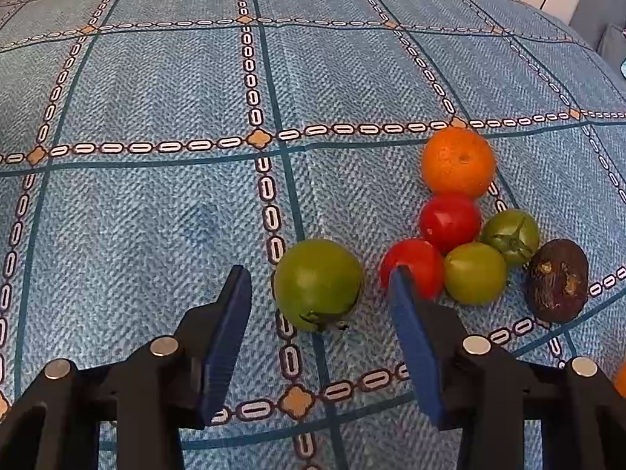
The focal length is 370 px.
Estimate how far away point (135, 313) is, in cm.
12.7
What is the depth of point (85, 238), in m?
0.142
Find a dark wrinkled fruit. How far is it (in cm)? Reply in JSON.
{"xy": [558, 279], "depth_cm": 14.1}
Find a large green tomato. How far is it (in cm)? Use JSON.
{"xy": [319, 292], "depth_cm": 11.8}
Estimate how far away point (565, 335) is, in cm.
14.7
